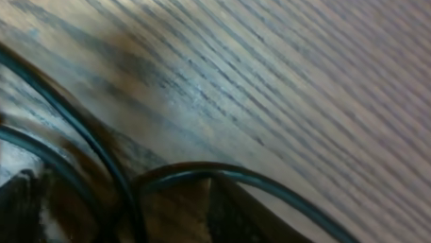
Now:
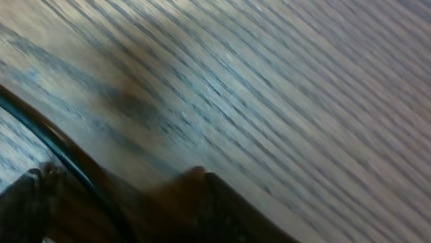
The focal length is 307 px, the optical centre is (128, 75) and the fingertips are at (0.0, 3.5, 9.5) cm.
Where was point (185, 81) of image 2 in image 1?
[181, 38]
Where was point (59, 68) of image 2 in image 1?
[59, 27]
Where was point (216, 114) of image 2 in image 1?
[211, 70]
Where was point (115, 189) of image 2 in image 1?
[114, 142]
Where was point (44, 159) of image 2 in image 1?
[45, 116]
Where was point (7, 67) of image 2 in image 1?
[7, 26]
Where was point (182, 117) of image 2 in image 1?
[179, 73]
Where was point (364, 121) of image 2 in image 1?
[352, 75]
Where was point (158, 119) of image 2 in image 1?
[156, 75]
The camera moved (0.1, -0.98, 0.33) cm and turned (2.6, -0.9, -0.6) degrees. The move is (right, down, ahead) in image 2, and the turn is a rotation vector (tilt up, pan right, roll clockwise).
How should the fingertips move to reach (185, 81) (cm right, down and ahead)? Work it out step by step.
Match in image 1: (181, 38)
Lens distortion: small
Without the rotation = (181, 38) rotated by (-2.6, 0.9, 0.6) degrees = (186, 53)
Disparity in y = 53 - 81 = -28 px
Pixels from centre = 53 - 75 = -22 px
Depth = (focal length * move down - pixels from centre * move ahead) / disparity = (307 * (-0.98) - (-22) * 0.33) / (-28) = (-300.86 - (-7.26)) / (-28) = -293.6 / (-28) = 10.5 cm
Right of the camera = (x - centre x) * depth / focal length = (185 - 128) * 10.5 / 307 = 1.9 cm
Down from the camera = (y - centre y) * depth / focal length = (81 - 75) * 10.5 / 307 = 0.2 cm
Offset = (right, down, depth) - fingertips = (1.9, 0.2, 10.5) - (0.0, 3.5, 9.5) = (1.9, -3.3, 1.0) cm
Between the fingers? no
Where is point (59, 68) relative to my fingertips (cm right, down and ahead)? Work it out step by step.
Match in image 1: (59, 27)
Lens distortion: small
Without the rotation = (59, 27) rotated by (-2.6, 0.9, 0.6) degrees = (65, 41)
Disparity in y = 41 - 68 = -27 px
Pixels from centre = 41 - 75 = -34 px
Depth = (focal length * move down - pixels from centre * move ahead) / disparity = (307 * (-0.98) - (-34) * 0.33) / (-27) = (-300.86 - (-11.22)) / (-27) = -289.64 / (-27) = 10.7 cm
Right of the camera = (x - centre x) * depth / focal length = (59 - 128) * 10.7 / 307 = -2.4 cm
Down from the camera = (y - centre y) * depth / focal length = (68 - 75) * 10.7 / 307 = -0.2 cm
Offset = (right, down, depth) - fingertips = (-2.4, -0.2, 10.7) - (0.0, 3.5, 9.5) = (-2.4, -3.7, 1.2) cm
Between the fingers? no
